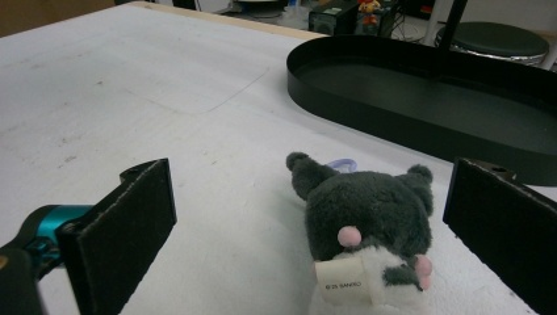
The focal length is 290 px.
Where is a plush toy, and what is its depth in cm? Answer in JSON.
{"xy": [368, 206], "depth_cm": 13.2}
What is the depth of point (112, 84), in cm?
34.7
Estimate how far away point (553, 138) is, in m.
0.248
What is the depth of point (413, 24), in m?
2.052
